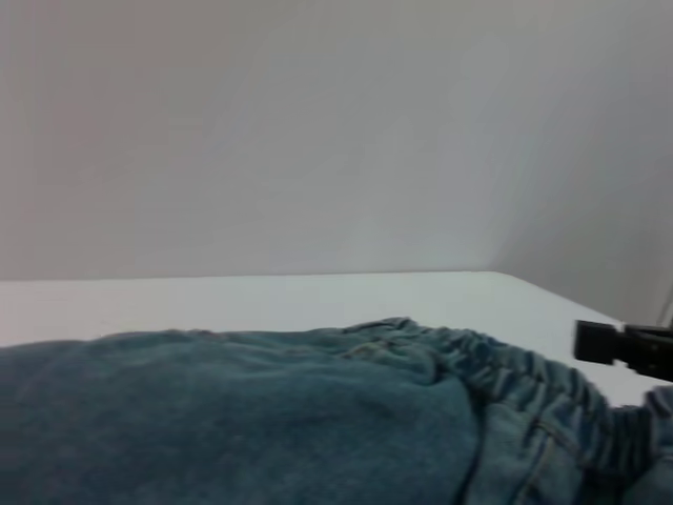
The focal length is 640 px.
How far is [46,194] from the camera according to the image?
0.391 meters

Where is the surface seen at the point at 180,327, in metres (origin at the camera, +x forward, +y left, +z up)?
(0.393, 0.091, -0.045)

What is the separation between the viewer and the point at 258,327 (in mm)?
424

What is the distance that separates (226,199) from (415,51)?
0.206 metres

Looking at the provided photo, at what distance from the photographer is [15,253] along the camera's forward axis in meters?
0.393

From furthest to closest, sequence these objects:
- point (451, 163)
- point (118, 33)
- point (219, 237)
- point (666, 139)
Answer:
point (666, 139), point (451, 163), point (219, 237), point (118, 33)

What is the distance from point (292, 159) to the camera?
50.1 centimetres

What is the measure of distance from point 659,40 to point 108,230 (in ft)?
2.302

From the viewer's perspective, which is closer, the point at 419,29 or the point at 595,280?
the point at 419,29

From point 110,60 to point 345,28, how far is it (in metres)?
0.181

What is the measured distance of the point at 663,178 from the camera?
0.954 meters

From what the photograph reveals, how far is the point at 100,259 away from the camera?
1.414 ft

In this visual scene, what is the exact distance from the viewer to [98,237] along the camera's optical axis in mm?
424

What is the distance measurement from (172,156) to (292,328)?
14.2 cm

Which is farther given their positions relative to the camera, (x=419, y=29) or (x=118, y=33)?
(x=419, y=29)

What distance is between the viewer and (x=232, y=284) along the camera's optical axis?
0.491 m

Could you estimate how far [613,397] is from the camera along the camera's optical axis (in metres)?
0.456

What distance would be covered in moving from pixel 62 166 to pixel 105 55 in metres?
0.072

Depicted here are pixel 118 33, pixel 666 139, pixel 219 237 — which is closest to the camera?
pixel 118 33

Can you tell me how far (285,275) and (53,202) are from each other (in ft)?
0.677

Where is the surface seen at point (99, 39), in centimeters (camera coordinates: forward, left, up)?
(37.5, 13.3, 12.5)

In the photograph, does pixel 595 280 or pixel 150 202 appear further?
pixel 595 280

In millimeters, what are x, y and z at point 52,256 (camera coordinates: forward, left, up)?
(409, 175, -1)
